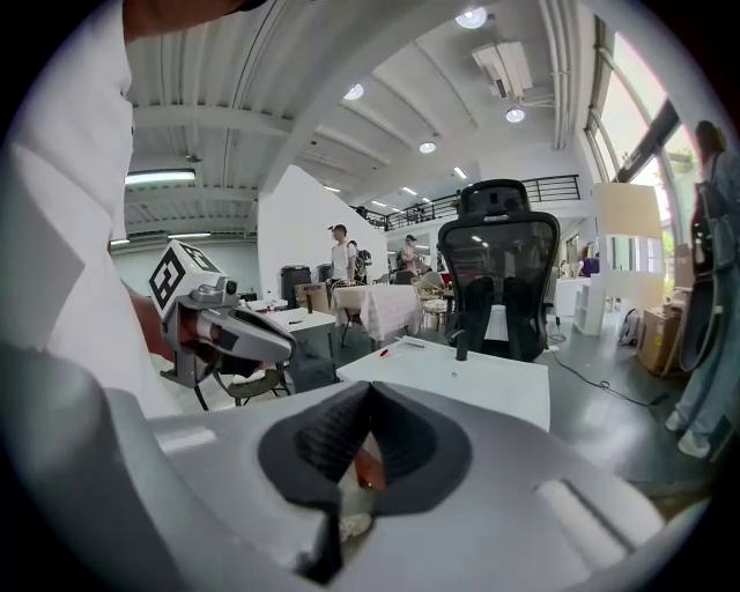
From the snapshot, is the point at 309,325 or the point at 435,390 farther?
the point at 309,325

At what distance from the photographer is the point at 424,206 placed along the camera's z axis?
6.289 m

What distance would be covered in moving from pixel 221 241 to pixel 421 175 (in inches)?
270.33

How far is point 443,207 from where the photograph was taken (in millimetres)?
5903

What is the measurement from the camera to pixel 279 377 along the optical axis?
3.868 feet

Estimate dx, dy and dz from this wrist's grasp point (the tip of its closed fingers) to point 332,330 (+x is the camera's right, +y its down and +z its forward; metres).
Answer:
(-0.291, 0.216, 1.236)

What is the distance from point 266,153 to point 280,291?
2277 mm

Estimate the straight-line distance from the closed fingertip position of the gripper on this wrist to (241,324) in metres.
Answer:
0.148

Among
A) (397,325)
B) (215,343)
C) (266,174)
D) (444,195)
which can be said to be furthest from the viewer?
(444,195)

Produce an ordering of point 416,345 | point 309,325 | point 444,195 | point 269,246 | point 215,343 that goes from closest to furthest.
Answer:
1. point 215,343
2. point 416,345
3. point 309,325
4. point 269,246
5. point 444,195

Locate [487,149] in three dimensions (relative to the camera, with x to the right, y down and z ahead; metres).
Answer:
(3.727, -4.666, 3.948)

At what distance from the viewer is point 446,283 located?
2.330m

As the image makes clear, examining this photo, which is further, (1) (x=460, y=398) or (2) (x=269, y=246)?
(2) (x=269, y=246)

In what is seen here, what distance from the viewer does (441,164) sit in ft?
16.301

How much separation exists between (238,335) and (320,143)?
677.5 cm

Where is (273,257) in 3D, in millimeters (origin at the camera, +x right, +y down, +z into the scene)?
(-1758, -705, 2896)

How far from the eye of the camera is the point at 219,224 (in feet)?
11.671

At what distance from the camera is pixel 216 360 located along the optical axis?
0.550ft

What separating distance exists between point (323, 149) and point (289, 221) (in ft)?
12.010

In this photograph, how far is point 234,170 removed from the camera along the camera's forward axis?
199.6cm

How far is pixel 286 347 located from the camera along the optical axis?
0.171 m

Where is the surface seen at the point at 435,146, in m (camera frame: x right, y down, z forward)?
(2.068, -4.772, 4.354)

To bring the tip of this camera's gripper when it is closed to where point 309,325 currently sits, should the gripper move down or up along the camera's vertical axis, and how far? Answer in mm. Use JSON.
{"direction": "down", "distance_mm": 168}

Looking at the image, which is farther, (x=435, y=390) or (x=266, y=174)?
(x=266, y=174)

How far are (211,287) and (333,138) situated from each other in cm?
638.3

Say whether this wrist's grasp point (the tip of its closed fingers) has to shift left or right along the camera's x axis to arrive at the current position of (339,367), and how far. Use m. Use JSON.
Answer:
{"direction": "left", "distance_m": 0.256}

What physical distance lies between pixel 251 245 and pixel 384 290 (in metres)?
5.035
